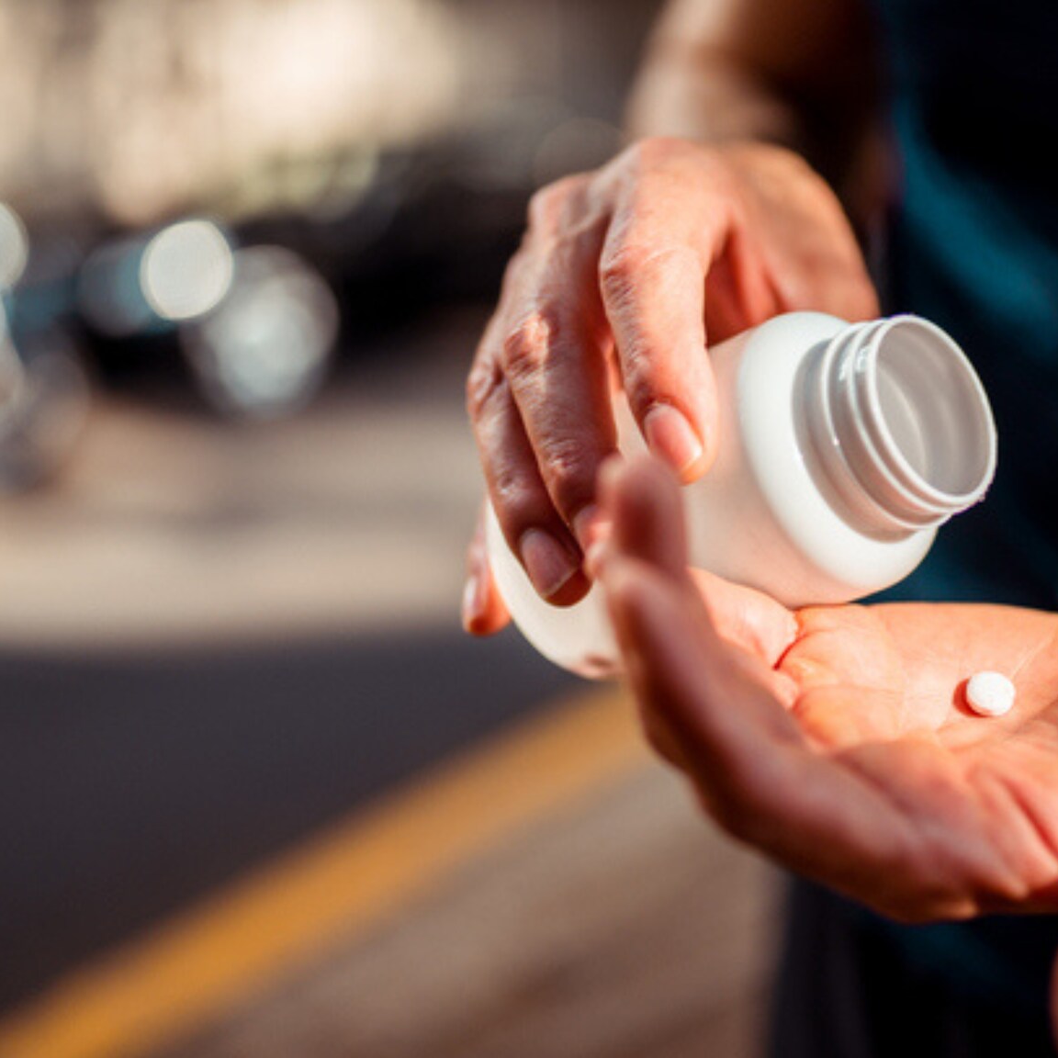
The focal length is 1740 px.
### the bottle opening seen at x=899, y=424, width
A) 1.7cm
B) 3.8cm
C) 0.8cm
B

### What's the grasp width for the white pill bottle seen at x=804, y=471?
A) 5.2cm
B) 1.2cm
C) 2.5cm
A

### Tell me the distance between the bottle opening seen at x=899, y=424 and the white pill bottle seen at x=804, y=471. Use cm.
2.1cm

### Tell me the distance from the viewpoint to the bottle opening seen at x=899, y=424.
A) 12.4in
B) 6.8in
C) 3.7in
A

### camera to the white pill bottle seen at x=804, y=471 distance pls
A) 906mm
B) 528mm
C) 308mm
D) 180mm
C

